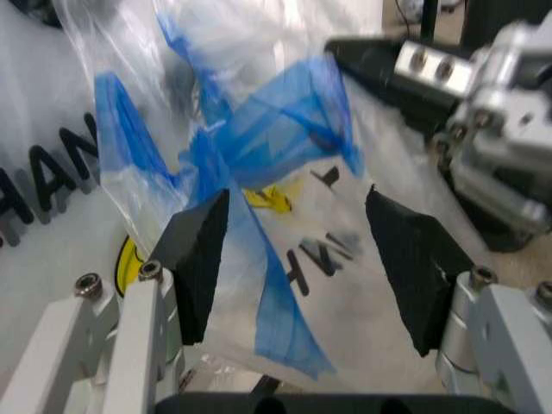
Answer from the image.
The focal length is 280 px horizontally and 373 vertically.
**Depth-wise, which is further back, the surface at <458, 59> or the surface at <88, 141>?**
The surface at <88, 141>.

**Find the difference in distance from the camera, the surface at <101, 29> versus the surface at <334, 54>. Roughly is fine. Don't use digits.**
Two inches.

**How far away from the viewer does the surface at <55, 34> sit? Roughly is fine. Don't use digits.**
Seven inches.

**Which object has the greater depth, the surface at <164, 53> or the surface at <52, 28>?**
The surface at <164, 53>.

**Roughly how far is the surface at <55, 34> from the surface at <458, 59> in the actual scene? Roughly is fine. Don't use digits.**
Nine inches.

